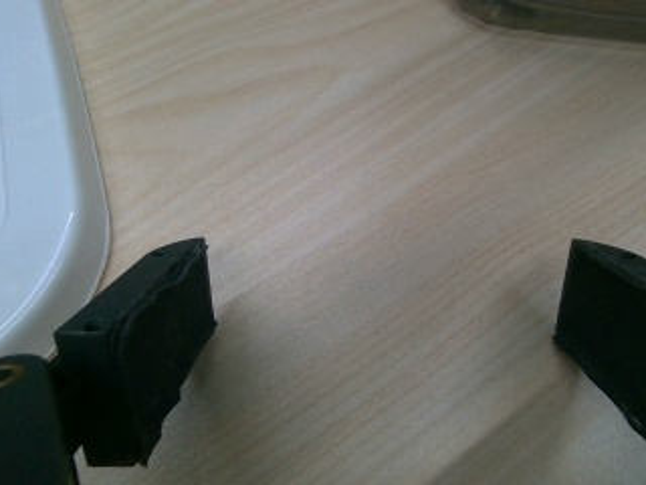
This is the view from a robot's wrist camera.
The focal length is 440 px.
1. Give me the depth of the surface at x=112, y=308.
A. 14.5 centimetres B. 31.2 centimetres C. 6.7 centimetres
C.
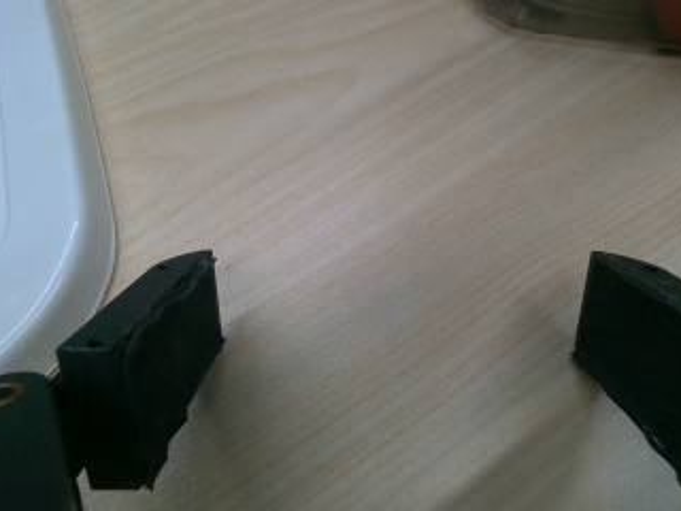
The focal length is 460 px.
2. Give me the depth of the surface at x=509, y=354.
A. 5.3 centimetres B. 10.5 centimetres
B.
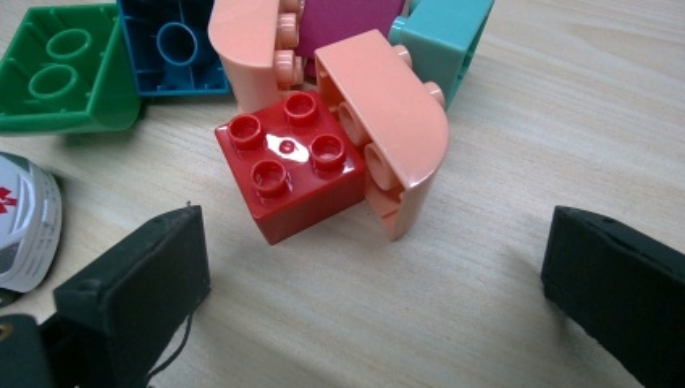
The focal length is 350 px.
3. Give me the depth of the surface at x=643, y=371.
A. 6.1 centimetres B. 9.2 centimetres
A.
